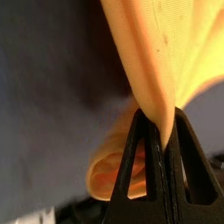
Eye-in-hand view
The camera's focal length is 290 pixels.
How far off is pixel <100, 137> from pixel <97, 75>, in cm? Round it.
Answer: about 4 cm
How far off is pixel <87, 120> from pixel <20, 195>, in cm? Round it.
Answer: about 5 cm
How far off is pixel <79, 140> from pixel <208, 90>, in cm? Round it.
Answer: about 10 cm
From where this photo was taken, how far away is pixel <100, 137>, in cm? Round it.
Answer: about 16 cm
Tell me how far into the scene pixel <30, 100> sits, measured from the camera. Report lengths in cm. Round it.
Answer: about 13 cm
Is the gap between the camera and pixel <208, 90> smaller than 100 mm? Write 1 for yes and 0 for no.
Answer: 0
